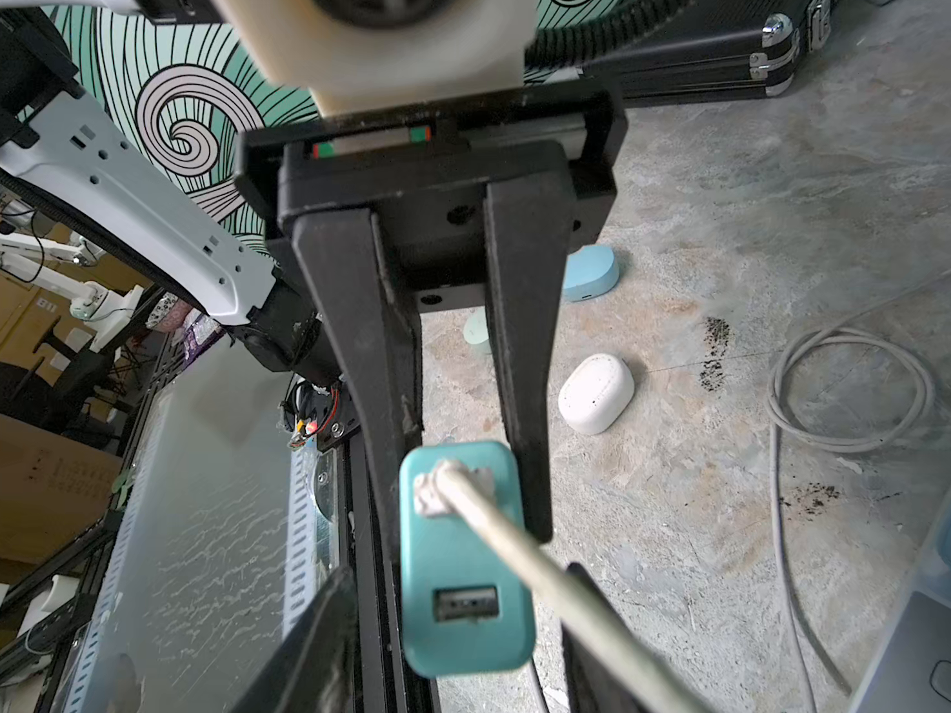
How far away from the viewer does the power strip at (919,689) sit? Give it in mm. Reply in plain English. Answer: From the viewpoint of this photo, the power strip at (919,689) is 170 millimeters away.
How far must the fingertips go to be at the teal charger block at (459,638)? Give it in mm. Reply in plain English. Answer: Distance from the claw tips to the teal charger block at (459,638) is estimated at 14 millimeters.
sideways offset the power strip at (919,689) vs gripper
Give it in mm. Reply in plain English. Answer: The sideways correction needed to align the end effector with the power strip at (919,689) is 185 millimeters to the right.
